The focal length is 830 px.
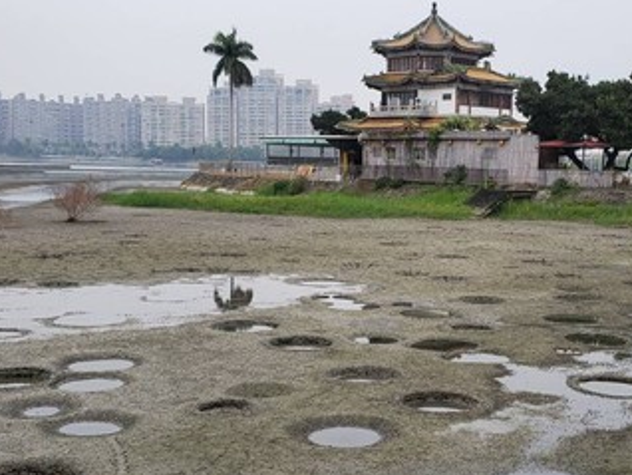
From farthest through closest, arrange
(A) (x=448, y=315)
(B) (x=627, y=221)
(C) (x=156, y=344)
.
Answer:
(B) (x=627, y=221) → (A) (x=448, y=315) → (C) (x=156, y=344)

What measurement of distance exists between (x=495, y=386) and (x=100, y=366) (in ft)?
17.4

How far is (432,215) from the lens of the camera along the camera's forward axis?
4092 cm

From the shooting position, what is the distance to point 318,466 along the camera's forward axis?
24.6ft

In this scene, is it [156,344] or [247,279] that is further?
[247,279]

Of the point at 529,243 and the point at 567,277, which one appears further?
the point at 529,243

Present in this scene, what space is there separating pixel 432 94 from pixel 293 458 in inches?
2131

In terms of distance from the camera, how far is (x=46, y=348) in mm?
12446

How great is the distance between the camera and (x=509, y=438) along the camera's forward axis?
27.0 feet

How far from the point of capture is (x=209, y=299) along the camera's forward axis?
56.9 feet

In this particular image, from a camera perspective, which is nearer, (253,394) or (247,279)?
(253,394)

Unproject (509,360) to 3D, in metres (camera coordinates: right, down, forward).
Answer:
(2.78, 1.77, 11.66)

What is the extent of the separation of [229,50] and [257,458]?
68.5m

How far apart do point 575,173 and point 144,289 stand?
102ft

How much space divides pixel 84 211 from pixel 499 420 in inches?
1244

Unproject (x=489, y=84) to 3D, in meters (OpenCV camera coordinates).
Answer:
(12.45, -10.93, 59.10)

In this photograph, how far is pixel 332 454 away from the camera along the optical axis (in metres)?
7.85

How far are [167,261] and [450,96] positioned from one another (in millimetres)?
38804

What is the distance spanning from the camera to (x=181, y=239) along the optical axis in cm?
2999

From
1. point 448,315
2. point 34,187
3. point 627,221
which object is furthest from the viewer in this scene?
point 34,187

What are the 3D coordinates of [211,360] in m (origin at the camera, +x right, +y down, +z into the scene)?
(-1.44, 1.72, 11.70)

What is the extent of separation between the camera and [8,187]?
72.1 meters

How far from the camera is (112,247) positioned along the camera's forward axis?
27.1 meters
